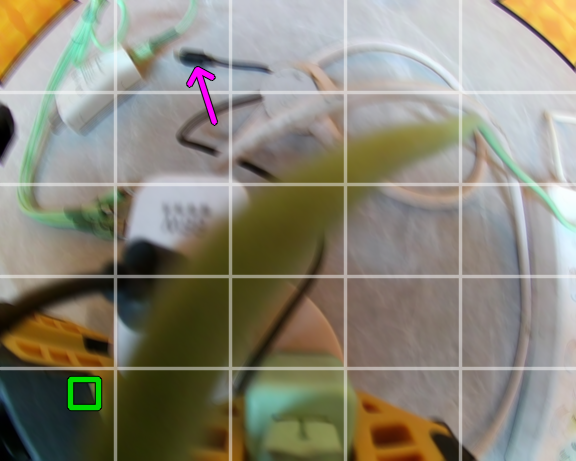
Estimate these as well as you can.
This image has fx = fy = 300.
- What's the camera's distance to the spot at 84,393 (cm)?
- about 6.3 cm
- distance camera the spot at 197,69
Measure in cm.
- about 16.8 cm
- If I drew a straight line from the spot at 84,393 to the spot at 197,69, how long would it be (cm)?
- about 19.2 cm
